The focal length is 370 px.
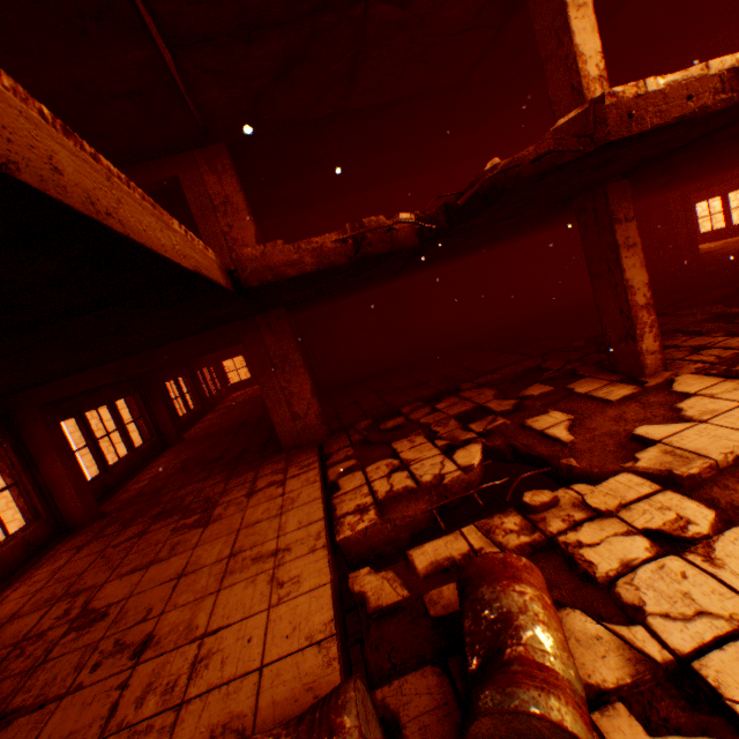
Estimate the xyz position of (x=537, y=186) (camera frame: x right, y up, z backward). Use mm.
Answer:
(1616, 1761, -3555)

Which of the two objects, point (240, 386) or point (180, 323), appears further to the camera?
point (240, 386)

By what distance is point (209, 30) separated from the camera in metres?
4.21

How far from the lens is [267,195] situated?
31.1ft

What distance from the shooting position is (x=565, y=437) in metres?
4.39

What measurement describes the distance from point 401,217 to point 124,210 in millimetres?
3198

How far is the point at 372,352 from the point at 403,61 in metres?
7.86

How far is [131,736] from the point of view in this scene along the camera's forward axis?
2.39m

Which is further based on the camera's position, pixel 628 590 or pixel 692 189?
pixel 692 189

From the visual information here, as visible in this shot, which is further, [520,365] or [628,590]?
[520,365]

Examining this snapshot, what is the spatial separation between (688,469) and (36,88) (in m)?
7.77

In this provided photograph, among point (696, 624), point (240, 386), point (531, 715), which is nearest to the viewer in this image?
point (531, 715)

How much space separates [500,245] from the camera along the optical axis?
35.7 feet

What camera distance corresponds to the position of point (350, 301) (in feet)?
39.9

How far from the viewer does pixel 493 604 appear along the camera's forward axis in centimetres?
197

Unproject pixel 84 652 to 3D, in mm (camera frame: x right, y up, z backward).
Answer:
(-2573, -2562, -3340)

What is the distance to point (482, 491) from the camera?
9.16 m

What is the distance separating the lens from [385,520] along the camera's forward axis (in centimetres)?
414

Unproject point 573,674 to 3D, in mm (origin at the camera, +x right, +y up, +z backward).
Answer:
(914, -1369, -1656)

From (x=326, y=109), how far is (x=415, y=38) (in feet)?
6.06

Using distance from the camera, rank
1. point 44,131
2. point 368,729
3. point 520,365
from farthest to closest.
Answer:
point 520,365, point 368,729, point 44,131

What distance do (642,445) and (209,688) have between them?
444 centimetres

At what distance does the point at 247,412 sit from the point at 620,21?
536 inches
